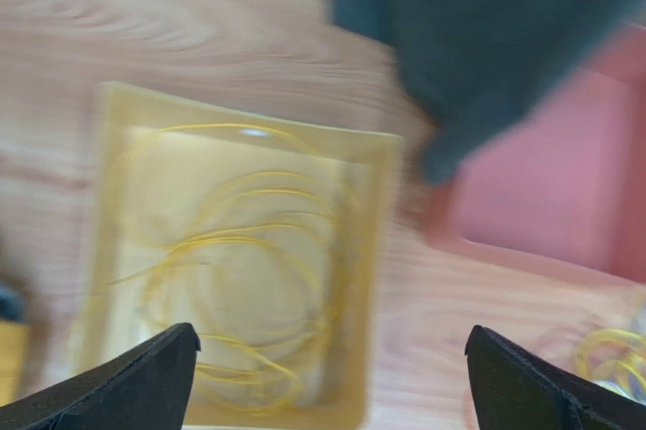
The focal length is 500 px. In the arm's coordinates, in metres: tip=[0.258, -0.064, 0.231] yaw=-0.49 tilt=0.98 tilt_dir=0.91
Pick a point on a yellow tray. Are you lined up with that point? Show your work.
Yellow tray: at (213, 170)
Spot straight below the gripper: (258, 327)
Error right in the image ~ -0.036 m
Error up in the image ~ 0.112 m
Image right, in the arm's axes = (cos(yaw), sin(yaw)) = (cos(-0.49), sin(-0.49)) = (0.882, -0.471)
Image up, in the arm's axes = (-sin(yaw), cos(yaw)) = (0.471, 0.882)
Move = error right * image right + error up * image up = -0.036 * (0.882, -0.471) + 0.112 * (0.471, 0.882) = (0.021, 0.116) m
New position = tip + move = (0.258, -0.064) + (0.021, 0.116) = (0.279, 0.052) m
Distance to move = sqrt(0.021**2 + 0.116**2) = 0.118 m
Lined up (within 0.02 m)? 0.118 >= 0.02, so no
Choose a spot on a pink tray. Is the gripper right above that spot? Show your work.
Pink tray: at (548, 206)
Spot straight below the gripper: (258, 327)
Error right in the image ~ 0.246 m
Error up in the image ~ 0.106 m
Image right, in the arm's axes = (cos(yaw), sin(yaw)) = (cos(-0.49), sin(-0.49)) = (0.882, -0.471)
Image up, in the arm's axes = (-sin(yaw), cos(yaw)) = (0.471, 0.882)
Move = error right * image right + error up * image up = 0.246 * (0.882, -0.471) + 0.106 * (0.471, 0.882) = (0.267, -0.022) m
New position = tip + move = (0.258, -0.064) + (0.267, -0.022) = (0.525, -0.086) m
Distance to move = sqrt(0.267**2 + (-0.022)**2) = 0.268 m
Lined up (within 0.02 m)? 0.268 >= 0.02, so no
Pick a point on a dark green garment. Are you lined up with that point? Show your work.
Dark green garment: at (487, 50)
Spot straight below the gripper: (258, 327)
Error right in the image ~ 0.126 m
Error up in the image ~ 0.174 m
Image right, in the arm's axes = (cos(yaw), sin(yaw)) = (cos(-0.49), sin(-0.49)) = (0.882, -0.471)
Image up, in the arm's axes = (-sin(yaw), cos(yaw)) = (0.471, 0.882)
Move = error right * image right + error up * image up = 0.126 * (0.882, -0.471) + 0.174 * (0.471, 0.882) = (0.193, 0.094) m
New position = tip + move = (0.258, -0.064) + (0.193, 0.094) = (0.451, 0.030) m
Distance to move = sqrt(0.193**2 + 0.094**2) = 0.215 m
Lined up (within 0.02 m)? 0.215 >= 0.02, so no
